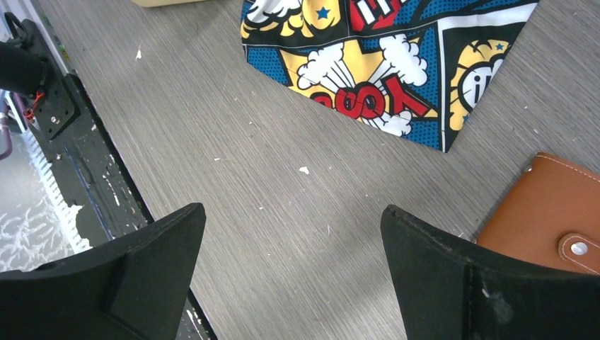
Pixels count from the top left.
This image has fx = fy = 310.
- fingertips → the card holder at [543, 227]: 20.7 cm.
